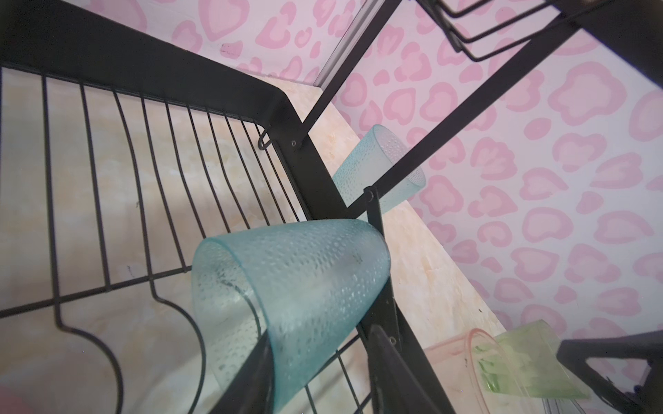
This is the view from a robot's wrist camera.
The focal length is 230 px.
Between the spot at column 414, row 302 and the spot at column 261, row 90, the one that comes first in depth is the spot at column 261, row 90.
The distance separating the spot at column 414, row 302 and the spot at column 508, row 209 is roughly 31.2cm.
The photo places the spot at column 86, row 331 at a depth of 12.0cm.
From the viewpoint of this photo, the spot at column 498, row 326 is 44.9cm away.
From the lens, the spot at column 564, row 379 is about 27.5cm away.
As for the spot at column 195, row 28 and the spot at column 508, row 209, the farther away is the spot at column 508, row 209.
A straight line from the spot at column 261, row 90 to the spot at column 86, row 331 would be 22.7cm long.
